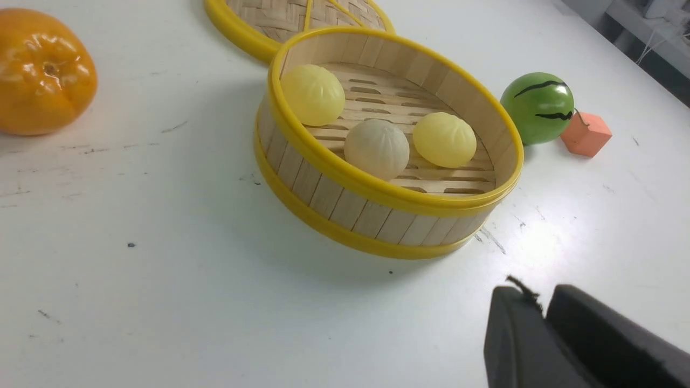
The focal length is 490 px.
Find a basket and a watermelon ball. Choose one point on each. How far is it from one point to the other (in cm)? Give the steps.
Basket: pixel (411, 217), depth ≈ 34.2 cm
Watermelon ball: pixel (537, 103), depth ≈ 50.8 cm
Gap across the image ≈ 19.0 cm
Depth gap = 50.8 − 34.2 = 16.6 cm
Distance = √(gap across the image² + depth gap²) = √(19.0² + 16.6²) = 25.2 cm
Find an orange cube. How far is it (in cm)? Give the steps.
Position in the image: (585, 135)
Edges: (569, 150), (601, 118)
Size in the image = √((601 − 569)² + (150 − 118)²) = 45 px
True size ≈ 5.1 cm
Depth = focal length × true size / size in the image = 490 × 5.1 / 45 = 55.5 cm
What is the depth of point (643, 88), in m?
0.84
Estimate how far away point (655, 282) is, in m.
0.47
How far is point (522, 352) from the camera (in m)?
0.09
